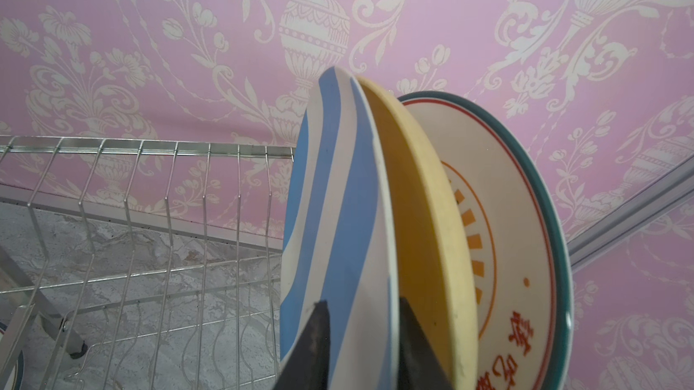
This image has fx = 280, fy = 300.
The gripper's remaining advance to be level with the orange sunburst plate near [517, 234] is 4 cm.
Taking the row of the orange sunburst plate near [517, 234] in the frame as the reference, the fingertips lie below it.
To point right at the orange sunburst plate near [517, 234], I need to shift 7 cm right and 0 cm up.
